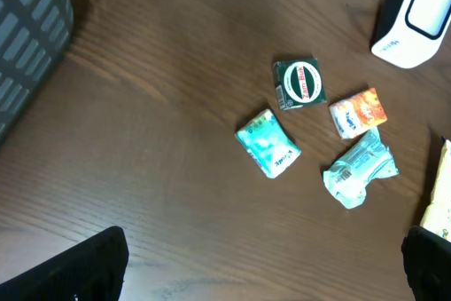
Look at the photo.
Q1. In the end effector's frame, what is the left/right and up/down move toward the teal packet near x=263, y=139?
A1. 0.1 in right, then 3.2 in down.

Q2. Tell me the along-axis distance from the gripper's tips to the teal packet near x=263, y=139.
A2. 9.8 in forward.

